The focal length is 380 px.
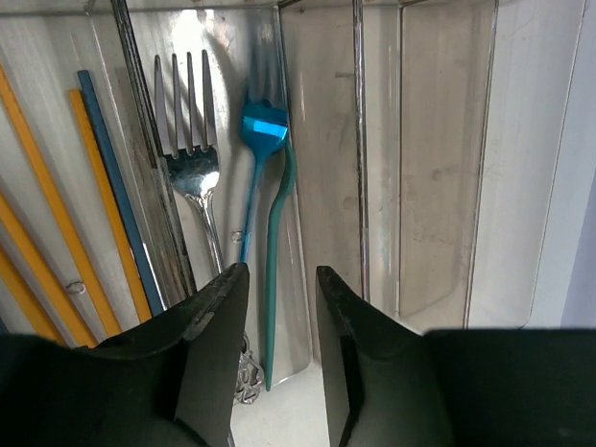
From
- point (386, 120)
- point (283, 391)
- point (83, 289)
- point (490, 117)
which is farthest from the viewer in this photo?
point (490, 117)

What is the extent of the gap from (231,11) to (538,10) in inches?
9.71

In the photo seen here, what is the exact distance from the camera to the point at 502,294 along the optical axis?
37.5 centimetres

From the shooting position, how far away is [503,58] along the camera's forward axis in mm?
273

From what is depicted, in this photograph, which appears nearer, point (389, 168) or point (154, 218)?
point (154, 218)

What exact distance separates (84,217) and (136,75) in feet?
0.267

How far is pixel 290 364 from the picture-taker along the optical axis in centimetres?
24.8

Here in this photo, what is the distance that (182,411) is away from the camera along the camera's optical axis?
6.7 cm

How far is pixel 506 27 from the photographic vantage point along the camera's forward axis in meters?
0.264

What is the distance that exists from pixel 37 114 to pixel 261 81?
9.6cm

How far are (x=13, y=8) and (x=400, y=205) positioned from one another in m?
0.223

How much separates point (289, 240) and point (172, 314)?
0.131 m

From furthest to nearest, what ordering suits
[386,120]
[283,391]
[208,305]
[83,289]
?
[283,391]
[386,120]
[83,289]
[208,305]

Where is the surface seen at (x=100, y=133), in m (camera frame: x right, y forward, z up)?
(-0.081, 0.153, 0.037)

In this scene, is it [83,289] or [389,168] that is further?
[389,168]

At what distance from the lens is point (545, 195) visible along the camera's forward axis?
365 mm

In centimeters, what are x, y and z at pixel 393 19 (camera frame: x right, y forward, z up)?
(5.5, 21.5, 11.7)

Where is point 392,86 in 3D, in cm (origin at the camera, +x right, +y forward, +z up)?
(5.7, 22.8, 8.3)

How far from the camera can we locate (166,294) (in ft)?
0.620

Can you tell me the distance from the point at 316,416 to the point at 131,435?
0.255m

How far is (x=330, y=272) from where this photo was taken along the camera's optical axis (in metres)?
0.130

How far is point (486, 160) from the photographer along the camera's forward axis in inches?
11.63

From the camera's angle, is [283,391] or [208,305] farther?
[283,391]
